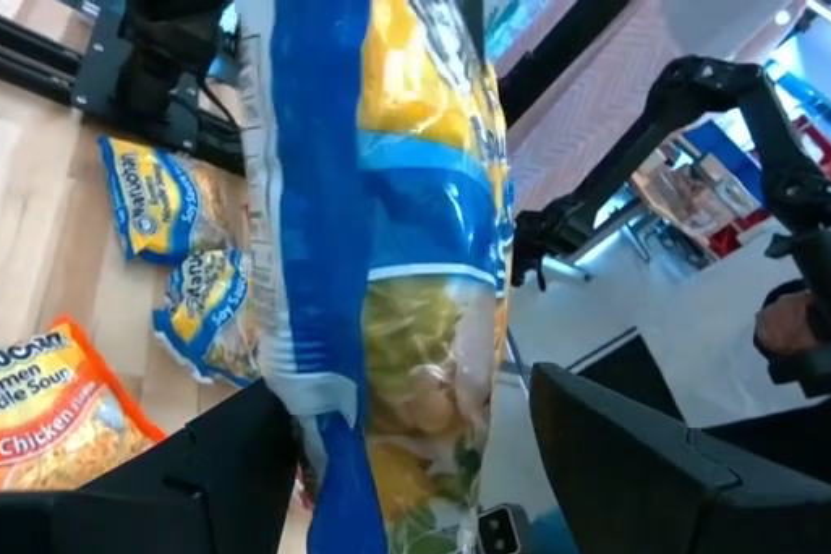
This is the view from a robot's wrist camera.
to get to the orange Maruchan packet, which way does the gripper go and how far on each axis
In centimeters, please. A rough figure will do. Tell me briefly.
21 centimeters to the left, 11 centimeters down and 16 centimeters forward to get there.
